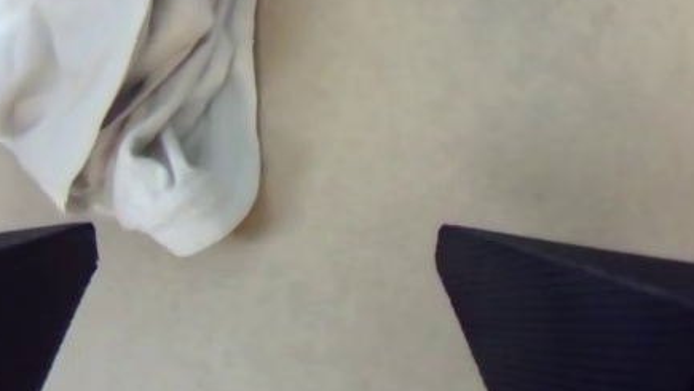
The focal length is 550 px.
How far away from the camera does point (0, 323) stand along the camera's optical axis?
2.68 inches

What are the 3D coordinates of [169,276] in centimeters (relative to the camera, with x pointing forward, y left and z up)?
(20.0, 6.6, -3.2)

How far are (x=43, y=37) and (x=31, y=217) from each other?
0.097 m

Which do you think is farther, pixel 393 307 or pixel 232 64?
pixel 232 64

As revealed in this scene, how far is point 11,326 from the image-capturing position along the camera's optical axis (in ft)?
0.233

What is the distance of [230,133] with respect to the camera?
0.664 feet

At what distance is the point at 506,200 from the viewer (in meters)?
0.174

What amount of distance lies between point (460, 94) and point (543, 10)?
4.4cm

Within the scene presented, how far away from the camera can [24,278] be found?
0.075 meters

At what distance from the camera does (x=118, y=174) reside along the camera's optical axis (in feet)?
0.527

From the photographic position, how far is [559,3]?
177 mm

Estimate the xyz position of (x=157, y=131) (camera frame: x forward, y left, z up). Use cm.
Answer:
(17.1, 6.2, 2.0)

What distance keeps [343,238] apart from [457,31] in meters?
0.082

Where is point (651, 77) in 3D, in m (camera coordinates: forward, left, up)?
(0.165, -0.106, 0.035)

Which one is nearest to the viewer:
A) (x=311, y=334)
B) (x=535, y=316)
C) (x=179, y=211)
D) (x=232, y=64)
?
(x=535, y=316)

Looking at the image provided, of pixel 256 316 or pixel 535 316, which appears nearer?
pixel 535 316

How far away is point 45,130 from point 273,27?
0.096 meters

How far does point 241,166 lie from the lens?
19.7 cm

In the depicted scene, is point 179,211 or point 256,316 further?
point 256,316

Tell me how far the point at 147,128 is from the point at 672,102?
0.579 ft

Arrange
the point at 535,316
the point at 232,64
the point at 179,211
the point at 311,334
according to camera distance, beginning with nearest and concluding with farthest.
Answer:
the point at 535,316 < the point at 179,211 < the point at 311,334 < the point at 232,64

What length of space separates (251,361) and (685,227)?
0.504ft

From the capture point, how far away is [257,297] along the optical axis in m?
0.190
